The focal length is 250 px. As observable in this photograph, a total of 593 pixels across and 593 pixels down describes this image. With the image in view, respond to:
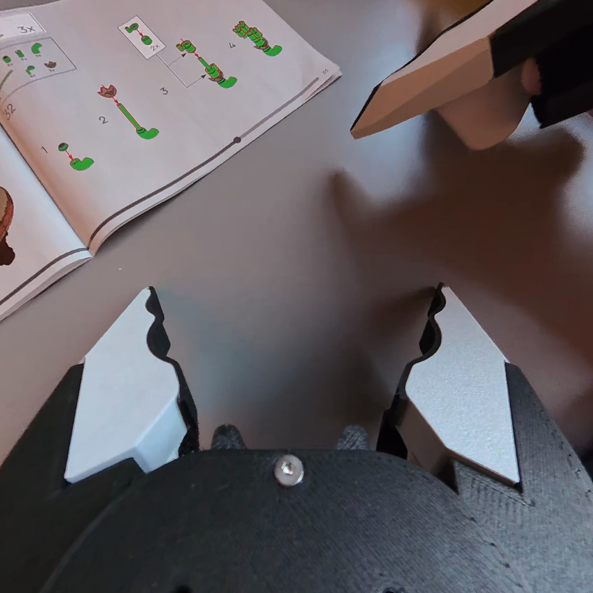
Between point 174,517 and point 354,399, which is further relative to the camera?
point 354,399

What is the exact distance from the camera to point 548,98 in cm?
10.4

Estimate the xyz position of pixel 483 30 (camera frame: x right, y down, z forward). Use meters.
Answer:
(0.067, -0.095, 0.089)

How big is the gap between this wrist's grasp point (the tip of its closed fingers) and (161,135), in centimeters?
12.3

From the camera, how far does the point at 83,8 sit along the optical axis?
0.176 metres

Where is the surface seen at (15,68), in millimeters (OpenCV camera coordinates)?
(-177, -143, 156)

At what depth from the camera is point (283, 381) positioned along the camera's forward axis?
0.435ft

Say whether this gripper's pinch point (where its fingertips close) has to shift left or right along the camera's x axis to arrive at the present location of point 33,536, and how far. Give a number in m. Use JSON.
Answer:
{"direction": "left", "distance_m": 0.047}

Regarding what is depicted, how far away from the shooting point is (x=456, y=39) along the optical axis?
97 mm

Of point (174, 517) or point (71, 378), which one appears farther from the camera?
point (71, 378)

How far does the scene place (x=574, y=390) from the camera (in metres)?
0.129

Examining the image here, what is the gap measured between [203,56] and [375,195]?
0.500 feet

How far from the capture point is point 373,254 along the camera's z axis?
144 mm

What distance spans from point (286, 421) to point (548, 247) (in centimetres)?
17.7

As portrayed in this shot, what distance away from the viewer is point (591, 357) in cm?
13.2

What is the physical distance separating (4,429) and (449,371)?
211 millimetres

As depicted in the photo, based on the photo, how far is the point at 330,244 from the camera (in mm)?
146

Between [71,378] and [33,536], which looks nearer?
[33,536]

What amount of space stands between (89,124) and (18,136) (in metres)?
0.045

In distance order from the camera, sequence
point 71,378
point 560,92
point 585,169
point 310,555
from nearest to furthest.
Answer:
1. point 310,555
2. point 71,378
3. point 560,92
4. point 585,169

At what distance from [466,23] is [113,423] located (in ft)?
0.594

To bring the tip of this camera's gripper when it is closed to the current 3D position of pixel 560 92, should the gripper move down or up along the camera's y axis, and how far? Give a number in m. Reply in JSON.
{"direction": "up", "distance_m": 0.069}

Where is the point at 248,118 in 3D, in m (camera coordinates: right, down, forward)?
(-0.031, -0.115, 0.161)

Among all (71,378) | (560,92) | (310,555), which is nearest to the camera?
(310,555)

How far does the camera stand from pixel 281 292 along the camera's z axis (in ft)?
0.463

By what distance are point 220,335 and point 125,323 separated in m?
0.049

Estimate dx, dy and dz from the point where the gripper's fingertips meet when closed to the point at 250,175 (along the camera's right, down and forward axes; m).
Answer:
(-0.028, -0.060, 0.001)
